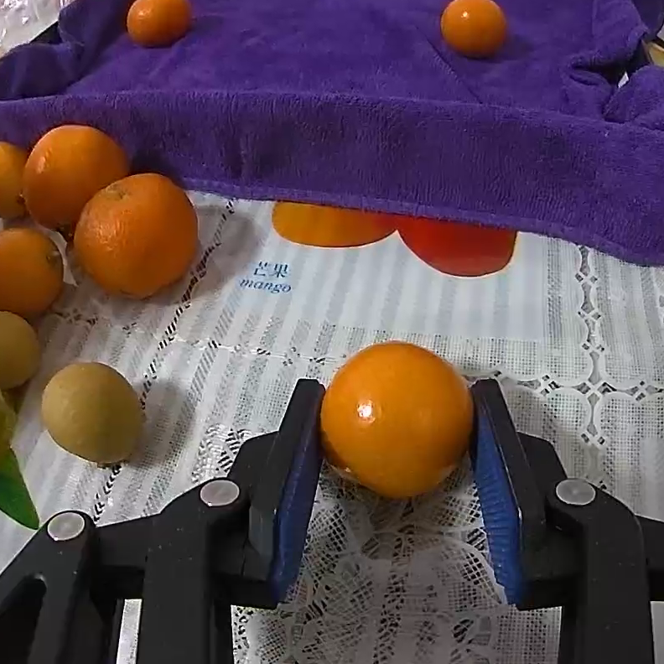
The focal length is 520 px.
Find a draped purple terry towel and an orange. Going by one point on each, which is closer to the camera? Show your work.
Draped purple terry towel: at (240, 100), depth ≈ 15.8 cm
Orange: at (397, 413), depth ≈ 9.6 cm
Comparison: 9.6 < 15.8
Closer to the camera: orange
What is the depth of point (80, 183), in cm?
15.0
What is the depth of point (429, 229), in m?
0.169
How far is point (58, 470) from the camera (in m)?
0.114
